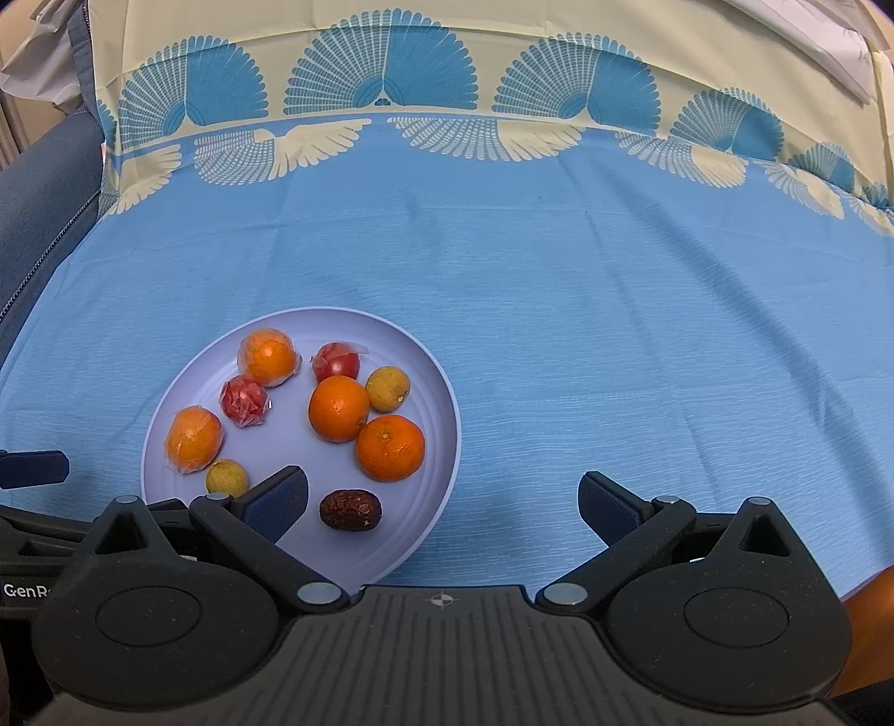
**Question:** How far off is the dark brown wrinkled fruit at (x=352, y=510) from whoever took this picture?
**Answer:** I'd say 19.9 cm.

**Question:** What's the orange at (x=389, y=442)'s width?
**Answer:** About 3.6 cm.

